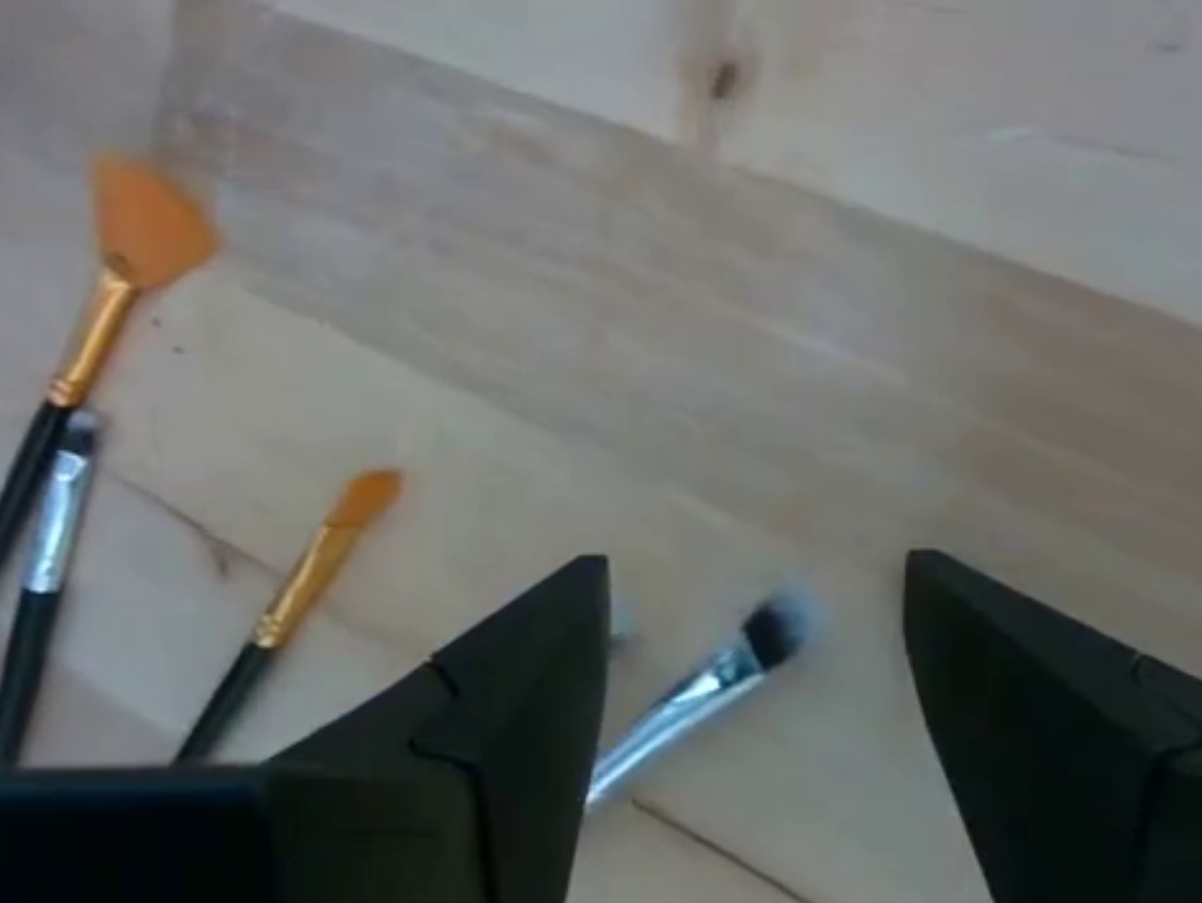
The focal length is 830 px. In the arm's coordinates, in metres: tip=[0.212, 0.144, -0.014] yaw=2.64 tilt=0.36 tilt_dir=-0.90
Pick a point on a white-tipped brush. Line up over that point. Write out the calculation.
White-tipped brush: pixel (771, 635)
Where the gripper would land: (790, 573)
Gap right in the picture ≈ -0.002 m
Gap up in the picture ≈ -0.009 m
Picture right, in the arm's axes = (cos(yaw), sin(yaw)) = (cos(2.64), sin(2.64)) = (-0.877, 0.481)
Picture up, in the arm's axes = (-sin(yaw), cos(yaw)) = (-0.481, -0.877)
Move = gap right * picture right + gap up * picture up = -0.002 * (-0.877, 0.481) + (-0.009) * (-0.481, -0.877) = (0.006, 0.007) m
Goal = tip + move = (0.212, 0.144) + (0.006, 0.007) = (0.218, 0.151) m
Length of the move = sqrt(0.006^2 + 0.007^2) = 0.009 m
Already lined up (within 0.02 m)? 0.009 < 0.02, so yes
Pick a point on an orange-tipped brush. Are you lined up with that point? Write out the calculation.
Orange-tipped brush: pixel (374, 487)
Where the gripper would land: (790, 573)
Gap right in the picture ≈ -0.069 m
Gap up in the picture ≈ 0.007 m
Picture right, in the arm's axes = (cos(yaw), sin(yaw)) = (cos(2.64), sin(2.64)) = (-0.877, 0.481)
Picture up, in the arm's axes = (-sin(yaw), cos(yaw)) = (-0.481, -0.877)
Move = gap right * picture right + gap up * picture up = -0.069 * (-0.877, 0.481) + 0.007 * (-0.481, -0.877) = (0.057, -0.039) m
Goal = tip + move = (0.212, 0.144) + (0.057, -0.039) = (0.269, 0.105) m
Length of the move = sqrt(0.057^2 + (-0.039)^2) = 0.069 m
Lined up (within 0.02 m)? 0.069 >= 0.02, so no
